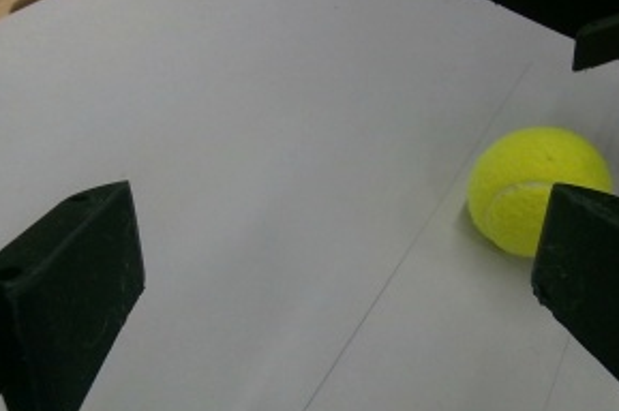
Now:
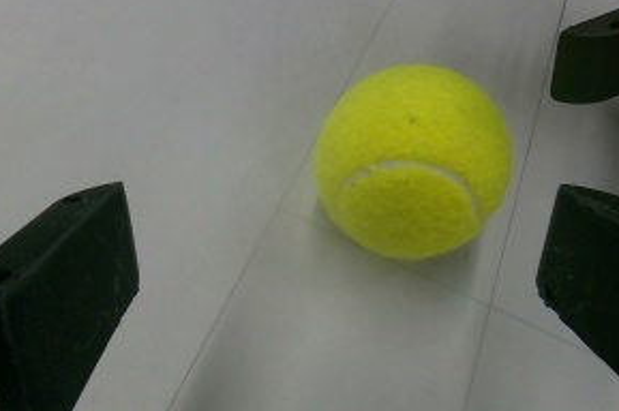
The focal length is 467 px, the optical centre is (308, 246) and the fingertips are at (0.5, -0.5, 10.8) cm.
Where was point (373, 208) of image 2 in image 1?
[516, 212]
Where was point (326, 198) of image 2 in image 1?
[477, 206]
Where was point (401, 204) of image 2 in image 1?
[536, 210]
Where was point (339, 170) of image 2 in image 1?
[494, 186]
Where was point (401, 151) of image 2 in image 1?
[540, 176]
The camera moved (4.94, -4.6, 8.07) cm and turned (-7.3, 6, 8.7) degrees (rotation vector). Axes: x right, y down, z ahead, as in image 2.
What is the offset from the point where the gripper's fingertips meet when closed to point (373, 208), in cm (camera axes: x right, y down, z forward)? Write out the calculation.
In image 1: (516, 212)
Lens distortion: small
Corrected for the turn = (516, 212) rotated by (7.3, -6, -8.7) degrees = (452, 127)
Shift in y = 127 - 208 = -81 px
Pixels from centre = 127 - 246 = -119 px
Depth = (focal length · move down - pixels from centre · move ahead) / shift = (467 · (-4.6) - (-119) · 8.07) / (-81) = (-2148.2 - (-960.33)) / (-81) = -1187.87 / (-81) = 14.7 cm
Right of the camera = (x - centre x) · depth / focal length = (373 - 308) · 14.7 / 467 = 2.0 cm
Down from the camera = (y - centre y) · depth / focal length = (208 - 246) · 14.7 / 467 = -1.2 cm
From the fingertips = (right, down, depth) - fingertips = (2.0, -1.2, 14.7) - (0.5, -0.5, 10.8) = (1.5, -0.7, 3.9) cm
If I closed now, would that point be between the fingertips? no
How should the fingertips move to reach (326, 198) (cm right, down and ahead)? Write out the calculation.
In image 1: (477, 206)
Lens distortion: small
Corrected for the turn = (477, 206) rotated by (7.3, -6, -8.7) degrees = (414, 126)
Shift in x = 414 - 326 = 88 px
Pixels from centre = 414 - 308 = 106 px
Depth = (focal length · move right - pixels from centre · move ahead) / shift = (467 · 4.94 - 106 · 8.07) / 88 = (2306.98 - 855.42) / 88 = 1451.56 / 88 = 16.5 cm
Right of the camera = (x - centre x) · depth / focal length = (326 - 308) · 16.5 / 467 = 0.6 cm
Down from the camera = (y - centre y) · depth / focal length = (198 - 246) · 16.5 / 467 = -1.7 cm
From the fingertips = (right, down, depth) - fingertips = (0.6, -1.7, 16.5) - (0.5, -0.5, 10.8) = (0.1, -1.2, 5.7) cm
If I closed now, would that point be between the fingertips? no
